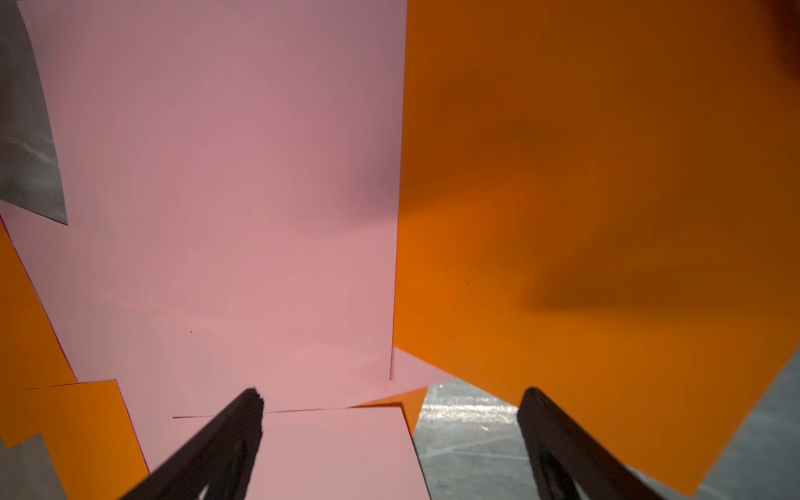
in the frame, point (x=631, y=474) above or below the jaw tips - Below.
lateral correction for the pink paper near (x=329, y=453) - Left.
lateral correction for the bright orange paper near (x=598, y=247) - Right.
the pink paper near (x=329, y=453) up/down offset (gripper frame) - Down by 4.2 inches.
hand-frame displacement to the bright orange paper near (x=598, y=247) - Right by 3.2 inches, then up by 1.5 inches, then forward by 1.5 inches.
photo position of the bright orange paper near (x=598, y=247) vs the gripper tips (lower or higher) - Higher.
